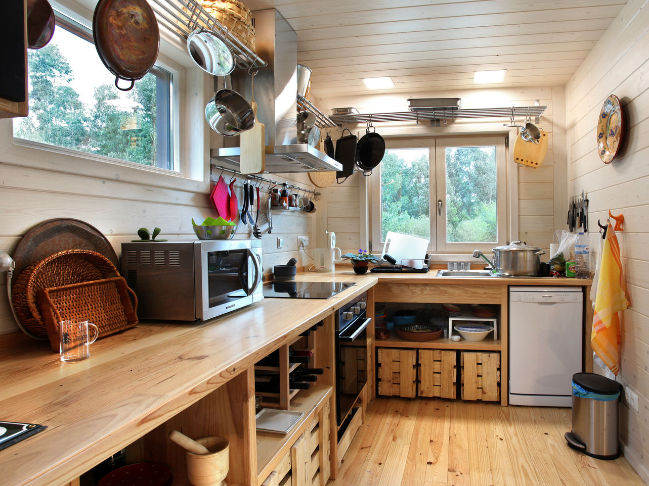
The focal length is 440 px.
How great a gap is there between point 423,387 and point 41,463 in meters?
2.74

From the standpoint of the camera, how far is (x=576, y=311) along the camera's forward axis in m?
2.70

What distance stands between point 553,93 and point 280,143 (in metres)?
2.38

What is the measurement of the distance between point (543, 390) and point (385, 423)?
42.5 inches

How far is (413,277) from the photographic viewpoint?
3.01 m

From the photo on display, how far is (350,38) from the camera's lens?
263 cm

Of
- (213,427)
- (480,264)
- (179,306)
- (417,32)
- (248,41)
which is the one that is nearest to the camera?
(213,427)

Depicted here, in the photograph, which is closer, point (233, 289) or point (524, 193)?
point (233, 289)

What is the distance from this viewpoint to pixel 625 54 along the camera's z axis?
216 centimetres

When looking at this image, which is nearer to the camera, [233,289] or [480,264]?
[233,289]

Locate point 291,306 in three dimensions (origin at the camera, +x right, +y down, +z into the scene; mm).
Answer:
(-132, 262, 1798)

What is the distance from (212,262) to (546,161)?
2905mm

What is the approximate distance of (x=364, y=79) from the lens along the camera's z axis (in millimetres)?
3346

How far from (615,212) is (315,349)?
178cm

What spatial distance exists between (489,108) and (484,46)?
75cm

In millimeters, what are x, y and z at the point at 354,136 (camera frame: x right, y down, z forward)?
(247, -860, 3517)

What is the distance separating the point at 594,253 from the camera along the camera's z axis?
2708 millimetres

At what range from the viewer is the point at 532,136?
3.20 meters

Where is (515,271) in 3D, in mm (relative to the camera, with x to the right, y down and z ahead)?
(1318, 193, 2906)

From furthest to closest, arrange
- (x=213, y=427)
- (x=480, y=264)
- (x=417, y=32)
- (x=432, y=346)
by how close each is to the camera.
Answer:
(x=480, y=264), (x=432, y=346), (x=417, y=32), (x=213, y=427)

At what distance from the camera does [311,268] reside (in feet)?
11.3

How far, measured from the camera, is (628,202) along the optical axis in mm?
2110

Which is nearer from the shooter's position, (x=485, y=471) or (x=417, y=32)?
(x=485, y=471)
